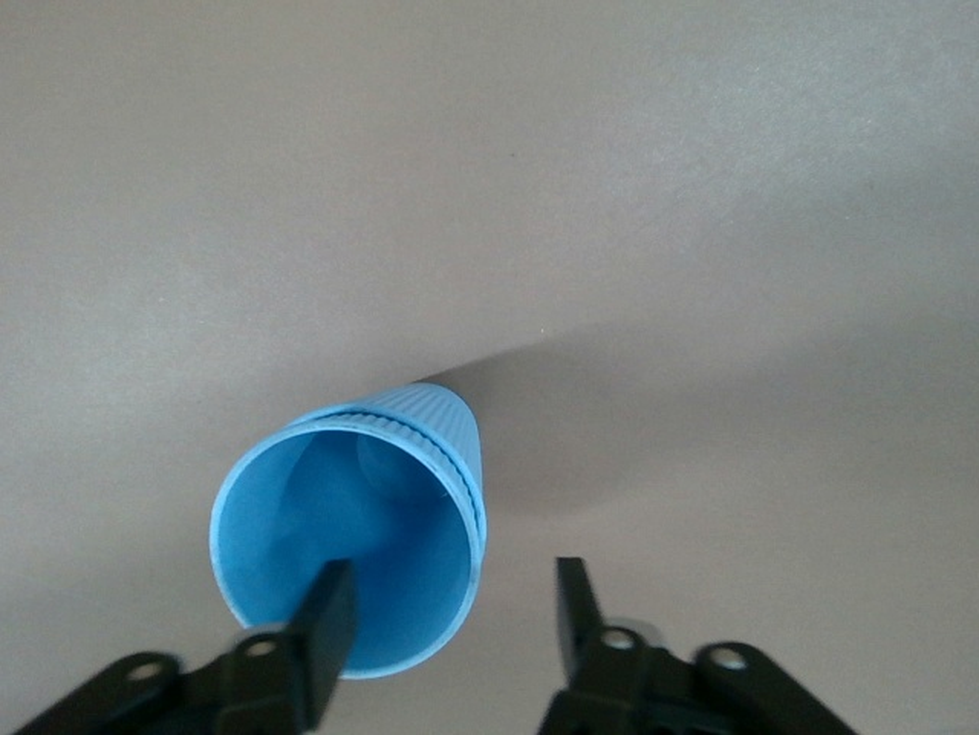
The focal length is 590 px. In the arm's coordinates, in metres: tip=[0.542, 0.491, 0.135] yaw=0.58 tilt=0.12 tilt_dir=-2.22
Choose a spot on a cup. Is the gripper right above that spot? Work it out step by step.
Cup: pixel (372, 481)
Going straight down, the gripper lands at: (454, 585)
Gap right in the picture: about -0.057 m
Gap up in the picture: about -0.010 m (measured in the arm's xy plane; from this camera angle, the point appears above the landing spot)
Picture right, in the arm's axes = (cos(yaw), sin(yaw)) = (cos(0.58), sin(0.58)) = (0.836, 0.548)
Picture up, in the arm's axes = (-sin(yaw), cos(yaw)) = (-0.548, 0.836)
Move = gap right * picture right + gap up * picture up = -0.057 * (0.836, 0.548) + (-0.010) * (-0.548, 0.836) = (-0.042, -0.040) m
Target = tip + move = (0.542, 0.491) + (-0.042, -0.040) = (0.500, 0.451) m
Distance to move = sqrt((-0.042)^2 + (-0.040)^2) = 0.058 m
Lined up (within 0.02 m)? 0.058 >= 0.02, so no
